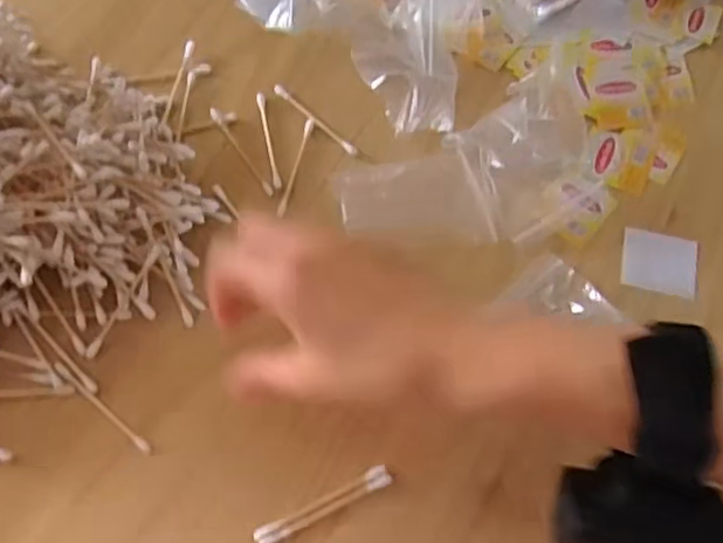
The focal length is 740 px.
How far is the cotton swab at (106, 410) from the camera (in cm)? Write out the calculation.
Endpoints: (70, 378), (150, 452)
Physical span ≈ 5.7 cm
Span in the image = √((150 - 70)² + (452 - 378)²) = 109 px
Depth = focal length · physical span / span in the image = 740 · 5.7 / 109 = 38.7 cm
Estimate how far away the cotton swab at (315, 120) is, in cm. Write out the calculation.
Endpoints: (274, 86), (357, 155)
Physical span ≈ 6.9 cm
Span in the image = √((357 - 274)² + (155 - 86)²) = 108 px
Depth = focal length · physical span / span in the image = 740 · 6.9 / 108 = 47.3 cm
